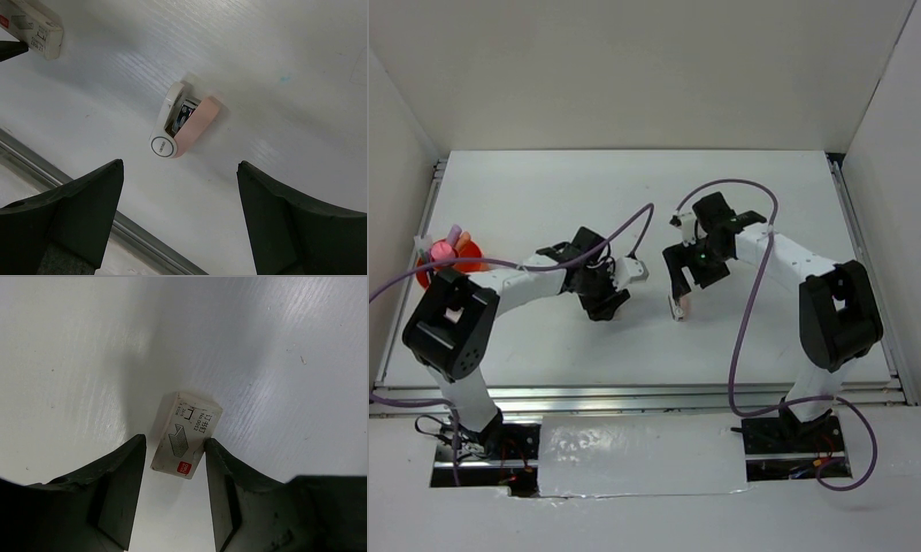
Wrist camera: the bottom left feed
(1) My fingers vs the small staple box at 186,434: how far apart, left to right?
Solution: right: 0.008 metres
